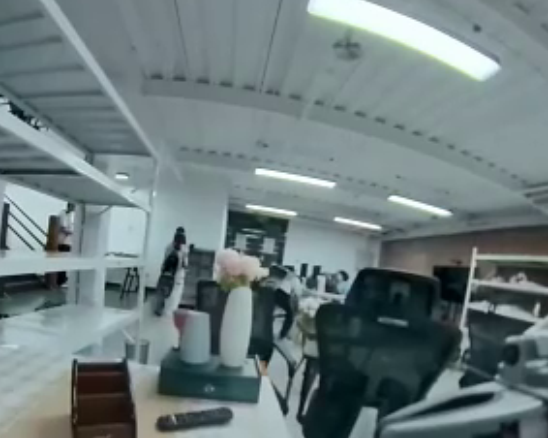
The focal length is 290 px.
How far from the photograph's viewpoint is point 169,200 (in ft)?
17.760

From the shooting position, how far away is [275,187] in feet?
17.018

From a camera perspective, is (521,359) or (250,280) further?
(250,280)

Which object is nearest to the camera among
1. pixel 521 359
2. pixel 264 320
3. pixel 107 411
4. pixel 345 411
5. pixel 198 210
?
pixel 521 359

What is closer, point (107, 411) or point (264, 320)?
point (107, 411)

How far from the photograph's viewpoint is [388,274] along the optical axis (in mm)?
909

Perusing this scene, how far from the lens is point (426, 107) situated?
2805mm

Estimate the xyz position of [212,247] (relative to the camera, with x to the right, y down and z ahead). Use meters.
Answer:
(-1.133, 0.488, 5.319)

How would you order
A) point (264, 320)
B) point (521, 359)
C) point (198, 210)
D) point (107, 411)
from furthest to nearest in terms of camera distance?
point (198, 210) → point (264, 320) → point (107, 411) → point (521, 359)

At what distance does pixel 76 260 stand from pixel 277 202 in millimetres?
4209

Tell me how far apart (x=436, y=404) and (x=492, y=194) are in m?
5.201

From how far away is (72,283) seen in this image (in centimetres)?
207.5

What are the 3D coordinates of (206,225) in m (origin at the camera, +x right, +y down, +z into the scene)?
(-1.240, 0.097, 5.382)

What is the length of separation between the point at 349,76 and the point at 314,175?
202.8cm

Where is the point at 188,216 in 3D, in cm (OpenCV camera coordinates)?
(-156.1, -9.2, 537.5)

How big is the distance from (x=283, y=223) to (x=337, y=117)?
7.910 feet

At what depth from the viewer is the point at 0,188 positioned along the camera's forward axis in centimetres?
292.7

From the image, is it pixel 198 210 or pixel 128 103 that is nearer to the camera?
pixel 128 103

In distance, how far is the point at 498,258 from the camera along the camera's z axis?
3.931 meters

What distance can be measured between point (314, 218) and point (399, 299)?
4.427 metres

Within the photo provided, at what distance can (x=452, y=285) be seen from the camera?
14.449ft

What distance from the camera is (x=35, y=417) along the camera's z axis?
361mm

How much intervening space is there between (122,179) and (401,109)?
459.6 centimetres
